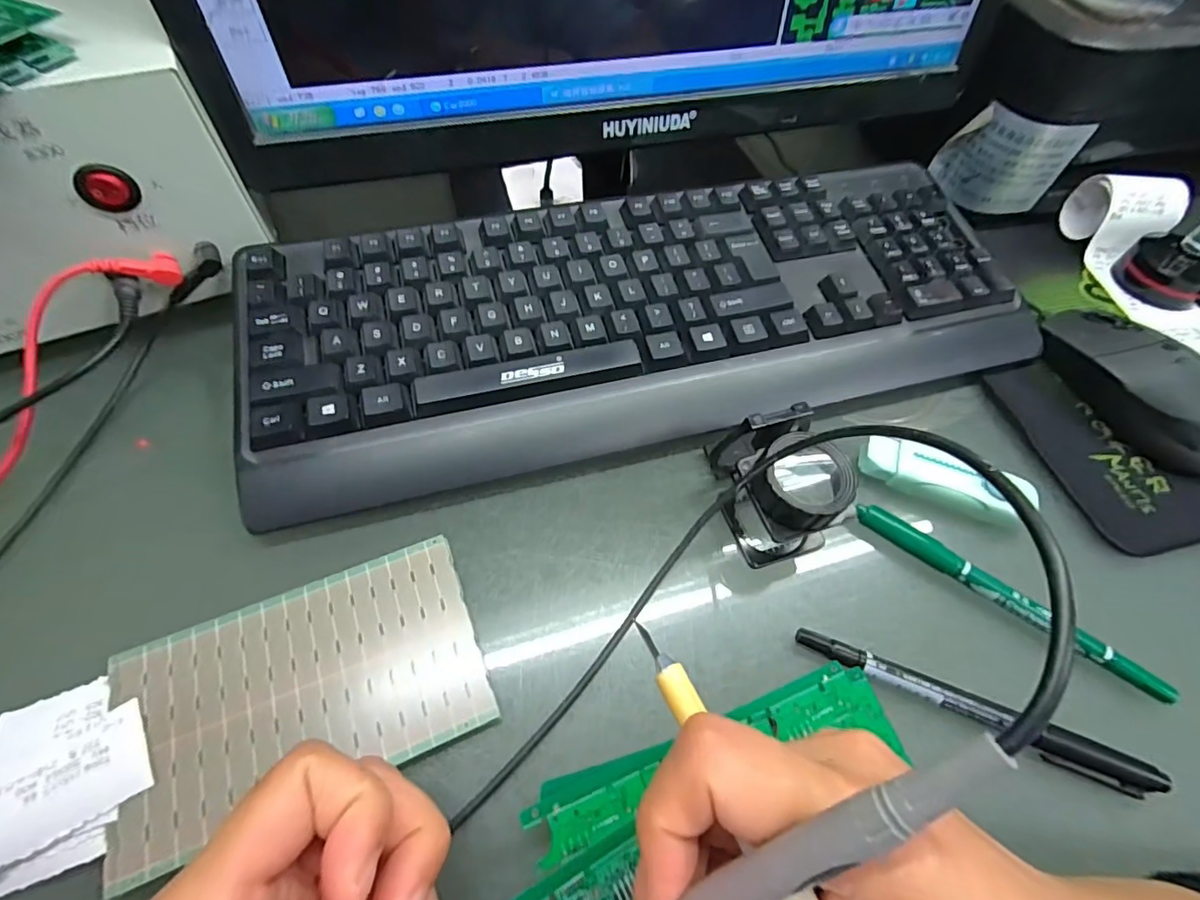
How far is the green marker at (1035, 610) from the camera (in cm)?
24.2
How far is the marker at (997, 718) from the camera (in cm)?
21.6
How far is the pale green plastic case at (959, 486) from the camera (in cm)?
26.8
